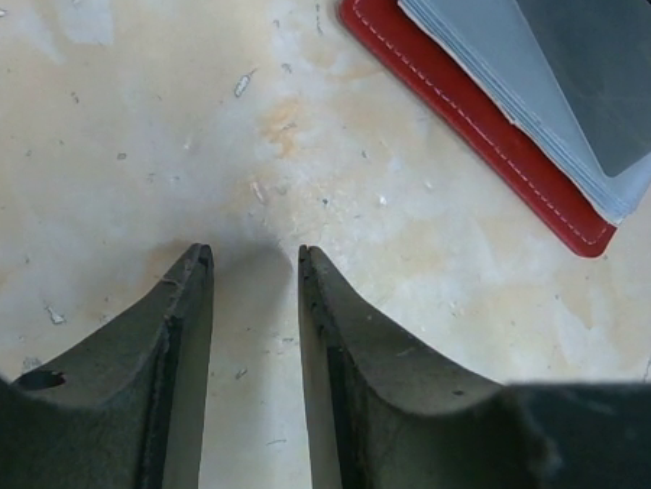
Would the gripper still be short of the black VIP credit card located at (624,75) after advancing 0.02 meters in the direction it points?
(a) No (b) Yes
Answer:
b
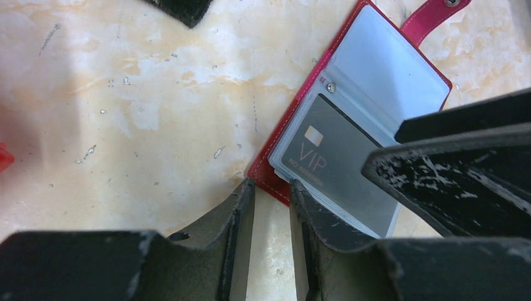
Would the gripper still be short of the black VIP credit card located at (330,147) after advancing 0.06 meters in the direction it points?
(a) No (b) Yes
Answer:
a
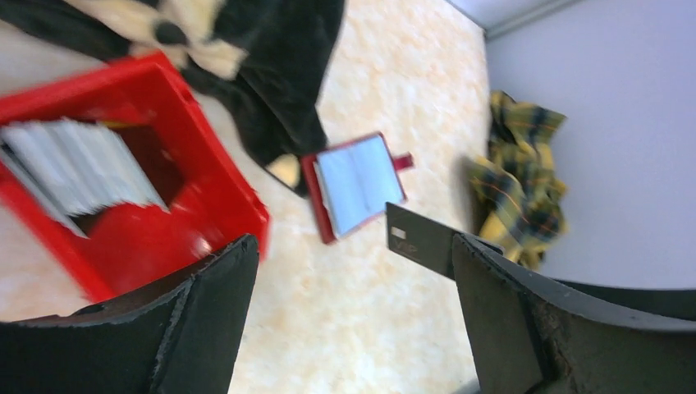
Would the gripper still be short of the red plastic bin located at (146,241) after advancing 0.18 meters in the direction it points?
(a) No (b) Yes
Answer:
a
